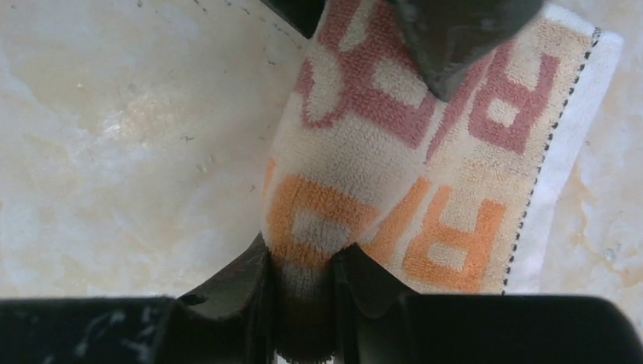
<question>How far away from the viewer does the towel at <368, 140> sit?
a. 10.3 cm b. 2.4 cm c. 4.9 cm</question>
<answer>a.</answer>
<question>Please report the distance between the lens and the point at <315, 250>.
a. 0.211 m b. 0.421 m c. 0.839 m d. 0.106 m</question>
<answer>d.</answer>
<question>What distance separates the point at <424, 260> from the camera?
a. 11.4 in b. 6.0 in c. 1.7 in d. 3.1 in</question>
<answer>b.</answer>
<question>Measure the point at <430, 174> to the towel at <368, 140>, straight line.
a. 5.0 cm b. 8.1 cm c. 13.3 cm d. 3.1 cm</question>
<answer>a.</answer>
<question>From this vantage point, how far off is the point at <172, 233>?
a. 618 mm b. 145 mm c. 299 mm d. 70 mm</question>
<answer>b.</answer>
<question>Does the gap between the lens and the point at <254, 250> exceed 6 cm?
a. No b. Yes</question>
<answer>b.</answer>
